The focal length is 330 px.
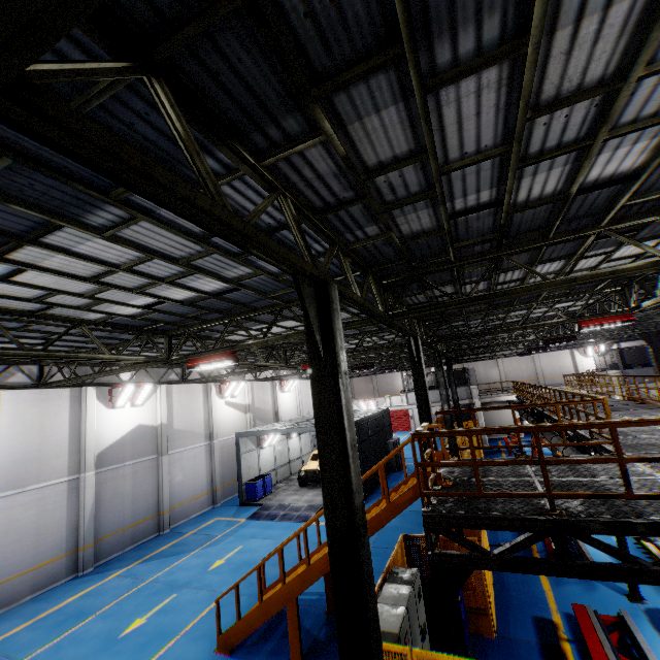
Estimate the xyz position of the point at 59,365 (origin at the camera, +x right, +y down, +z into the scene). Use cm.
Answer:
(-1221, 160, 1488)

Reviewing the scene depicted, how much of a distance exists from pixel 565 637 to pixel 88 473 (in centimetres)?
1811

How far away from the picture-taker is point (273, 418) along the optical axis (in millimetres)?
29266

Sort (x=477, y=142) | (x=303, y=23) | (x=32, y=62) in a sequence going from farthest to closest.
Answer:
(x=477, y=142), (x=303, y=23), (x=32, y=62)

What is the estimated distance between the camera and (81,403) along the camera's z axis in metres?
15.4

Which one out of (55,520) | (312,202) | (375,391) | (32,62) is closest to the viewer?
(32,62)

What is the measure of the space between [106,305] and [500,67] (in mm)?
8991

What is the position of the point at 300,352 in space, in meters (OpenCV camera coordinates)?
(-1.80, 1.36, 20.19)

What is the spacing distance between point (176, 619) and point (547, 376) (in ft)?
137

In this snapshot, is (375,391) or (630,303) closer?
(630,303)

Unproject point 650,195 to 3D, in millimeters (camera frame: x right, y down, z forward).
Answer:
(5564, -2339, 5734)

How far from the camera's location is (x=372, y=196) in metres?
4.79

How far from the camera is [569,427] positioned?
5141 millimetres

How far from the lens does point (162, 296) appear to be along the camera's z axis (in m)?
8.02

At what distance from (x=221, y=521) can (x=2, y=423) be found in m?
11.4

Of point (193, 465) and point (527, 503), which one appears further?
point (193, 465)

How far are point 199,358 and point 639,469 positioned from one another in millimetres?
11270

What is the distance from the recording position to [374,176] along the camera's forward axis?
4.29 metres

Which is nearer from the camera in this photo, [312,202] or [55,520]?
[312,202]

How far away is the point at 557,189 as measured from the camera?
17.3 feet

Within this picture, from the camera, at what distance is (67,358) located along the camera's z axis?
27.8 feet

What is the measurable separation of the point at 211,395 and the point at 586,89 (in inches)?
913

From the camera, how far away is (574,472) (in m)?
6.90
